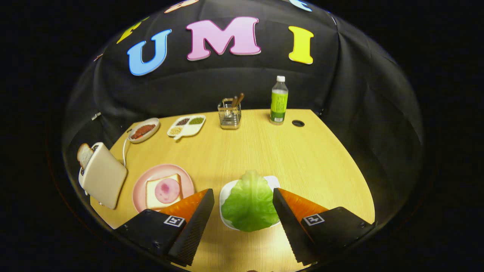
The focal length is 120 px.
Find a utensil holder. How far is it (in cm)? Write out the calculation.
Position in the image: (230, 113)
Edges: (218, 113), (241, 113)
Size in the image = 241 - 218 = 23 px
Actual size ≈ 8.4 cm
Distance = focal length × actual size / size in the image = 120 × 8.4 / 23 = 43.8 cm
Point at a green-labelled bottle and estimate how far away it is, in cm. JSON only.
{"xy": [279, 101], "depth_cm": 41.3}
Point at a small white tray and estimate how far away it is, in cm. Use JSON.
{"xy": [225, 193], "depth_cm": 25.9}
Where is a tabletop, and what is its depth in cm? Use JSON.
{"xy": [264, 151], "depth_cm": 37.4}
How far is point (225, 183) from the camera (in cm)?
28.7
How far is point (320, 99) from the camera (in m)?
0.700
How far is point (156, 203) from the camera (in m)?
0.198
